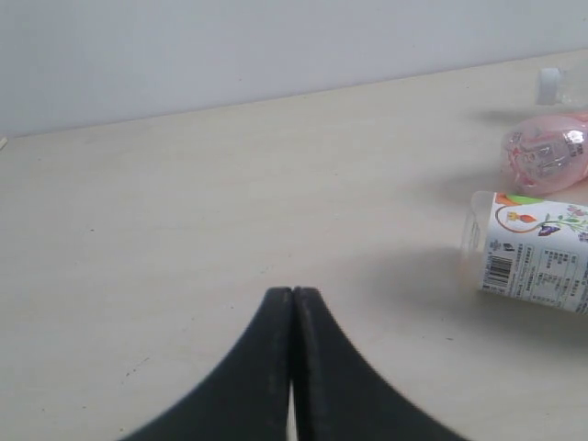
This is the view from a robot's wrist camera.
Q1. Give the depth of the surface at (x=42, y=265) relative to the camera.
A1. approximately 42.3 cm

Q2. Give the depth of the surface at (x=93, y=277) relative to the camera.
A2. approximately 40.1 cm

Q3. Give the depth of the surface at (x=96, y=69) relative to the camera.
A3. approximately 61.3 cm

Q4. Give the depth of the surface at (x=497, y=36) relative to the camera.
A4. approximately 64.6 cm

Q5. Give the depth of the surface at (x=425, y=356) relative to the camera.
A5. approximately 29.7 cm

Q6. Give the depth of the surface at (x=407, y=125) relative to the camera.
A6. approximately 55.2 cm

